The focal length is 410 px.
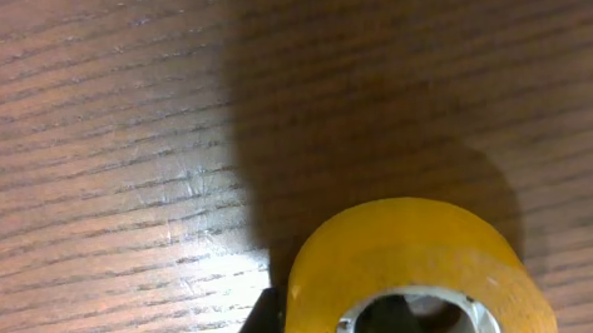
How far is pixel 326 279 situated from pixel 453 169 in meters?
0.035

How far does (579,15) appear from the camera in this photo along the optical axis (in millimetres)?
70

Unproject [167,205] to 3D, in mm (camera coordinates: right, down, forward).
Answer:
(-30, 9, 96)

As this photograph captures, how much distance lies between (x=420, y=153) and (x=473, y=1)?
30 millimetres

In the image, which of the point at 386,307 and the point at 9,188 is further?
the point at 9,188

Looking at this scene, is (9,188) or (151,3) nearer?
(151,3)

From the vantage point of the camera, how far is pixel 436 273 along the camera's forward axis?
74 mm

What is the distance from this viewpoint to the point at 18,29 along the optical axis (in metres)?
0.085

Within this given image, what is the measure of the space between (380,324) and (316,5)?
0.195 feet

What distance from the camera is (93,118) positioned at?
0.293ft

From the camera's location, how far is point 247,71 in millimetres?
82

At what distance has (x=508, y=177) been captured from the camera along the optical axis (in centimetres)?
8.3

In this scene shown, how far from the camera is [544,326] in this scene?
0.077 m

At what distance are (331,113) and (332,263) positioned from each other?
0.098 ft

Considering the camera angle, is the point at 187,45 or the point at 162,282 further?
the point at 162,282

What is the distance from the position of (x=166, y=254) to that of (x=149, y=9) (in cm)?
5.6

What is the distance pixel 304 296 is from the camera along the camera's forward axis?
0.264 feet

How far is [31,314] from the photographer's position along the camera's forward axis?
114 millimetres

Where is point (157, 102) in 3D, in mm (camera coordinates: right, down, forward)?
(-29, -13, 87)

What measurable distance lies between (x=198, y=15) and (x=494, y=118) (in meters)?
0.061

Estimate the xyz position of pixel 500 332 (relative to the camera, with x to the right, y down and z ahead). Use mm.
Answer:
(41, 33, 78)
